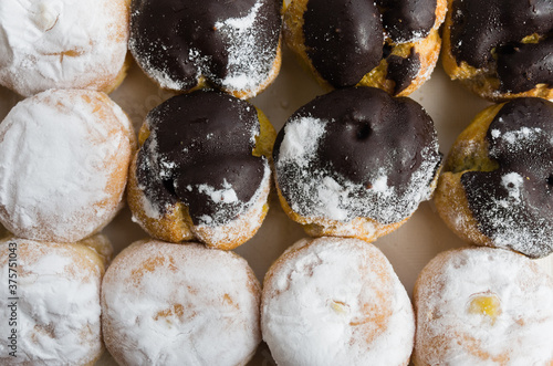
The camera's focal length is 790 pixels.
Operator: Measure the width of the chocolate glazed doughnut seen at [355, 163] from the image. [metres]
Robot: 0.082 m
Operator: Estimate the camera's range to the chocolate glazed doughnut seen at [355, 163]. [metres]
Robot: 0.382 m
